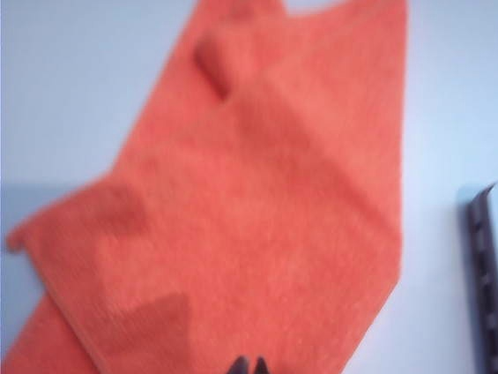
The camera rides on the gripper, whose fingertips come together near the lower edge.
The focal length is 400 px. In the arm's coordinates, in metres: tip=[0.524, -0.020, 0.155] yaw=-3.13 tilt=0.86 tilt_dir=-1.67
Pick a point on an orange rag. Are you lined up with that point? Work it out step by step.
Orange rag: at (240, 235)
Going straight down, the gripper lands at: (240, 365)
Error right in the picture ≈ -0.004 m
Error up in the picture ≈ 0.060 m
Picture right, in the arm's axes = (cos(yaw), sin(yaw)) = (cos(-3.13), sin(-3.13)) = (-1.000, -0.012)
Picture up, in the arm's axes = (-sin(yaw), cos(yaw)) = (0.012, -1.000)
Move = error right · picture right + error up · picture up = -0.004 · (-1.000, -0.012) + 0.060 · (0.012, -1.000) = (0.005, -0.060) m
Target = tip + move = (0.524, -0.020) + (0.005, -0.060) = (0.529, -0.080) m
Distance to move = √(0.005² + (-0.060)²) = 0.060 m
Lined up (within 0.02 m)? 0.060 ≥ 0.02, so no
